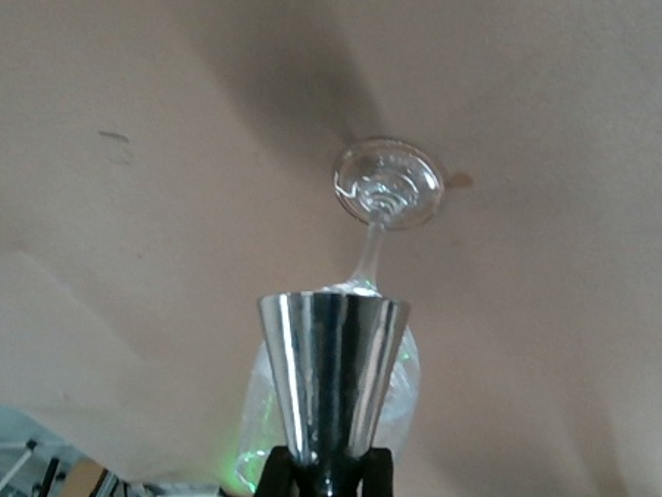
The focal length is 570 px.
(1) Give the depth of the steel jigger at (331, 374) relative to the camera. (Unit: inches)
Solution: 5.2 in
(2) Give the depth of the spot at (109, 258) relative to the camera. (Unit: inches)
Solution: 19.0 in
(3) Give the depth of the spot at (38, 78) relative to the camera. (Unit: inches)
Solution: 14.4 in
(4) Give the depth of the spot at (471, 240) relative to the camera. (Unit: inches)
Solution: 14.7 in
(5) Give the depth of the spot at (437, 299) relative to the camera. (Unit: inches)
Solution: 16.6 in
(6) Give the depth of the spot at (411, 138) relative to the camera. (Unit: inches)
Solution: 13.0 in
